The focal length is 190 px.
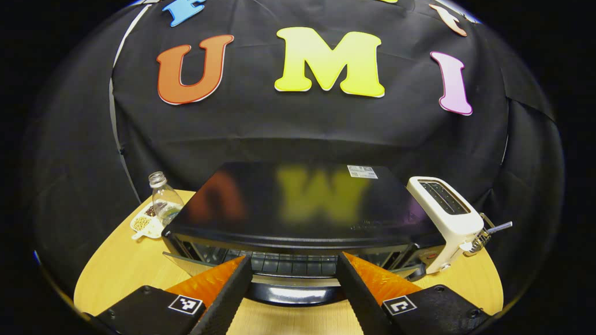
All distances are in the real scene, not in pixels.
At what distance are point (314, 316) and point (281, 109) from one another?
57.0cm

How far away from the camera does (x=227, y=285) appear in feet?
0.276

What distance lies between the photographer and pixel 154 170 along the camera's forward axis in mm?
605

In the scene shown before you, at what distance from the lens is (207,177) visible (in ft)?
2.024

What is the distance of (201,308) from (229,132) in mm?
568

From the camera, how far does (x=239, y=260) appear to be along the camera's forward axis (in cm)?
12.4

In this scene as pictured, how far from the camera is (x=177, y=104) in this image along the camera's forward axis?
1.659 ft

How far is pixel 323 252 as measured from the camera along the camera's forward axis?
141mm

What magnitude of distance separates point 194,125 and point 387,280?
65.7cm

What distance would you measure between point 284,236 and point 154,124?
2.265ft

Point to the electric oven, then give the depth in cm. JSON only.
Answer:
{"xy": [300, 216], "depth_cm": 18.3}

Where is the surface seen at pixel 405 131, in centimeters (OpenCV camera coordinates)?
(34.0, -13.9, 50.9)

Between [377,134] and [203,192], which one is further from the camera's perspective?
[377,134]

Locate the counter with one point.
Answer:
[116,263]

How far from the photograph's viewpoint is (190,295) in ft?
0.214

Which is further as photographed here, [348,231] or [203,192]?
[203,192]

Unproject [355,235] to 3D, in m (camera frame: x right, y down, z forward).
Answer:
(0.053, 0.070, 0.154)

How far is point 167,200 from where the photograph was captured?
24.5 cm

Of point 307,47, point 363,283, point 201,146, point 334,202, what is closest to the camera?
point 363,283
